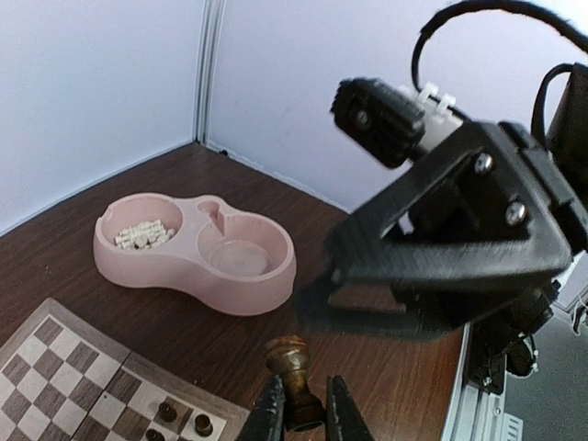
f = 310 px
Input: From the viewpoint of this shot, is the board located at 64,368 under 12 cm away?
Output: No
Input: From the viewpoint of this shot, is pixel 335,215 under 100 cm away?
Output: Yes
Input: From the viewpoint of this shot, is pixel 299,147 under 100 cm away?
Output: Yes
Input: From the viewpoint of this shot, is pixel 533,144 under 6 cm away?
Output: No
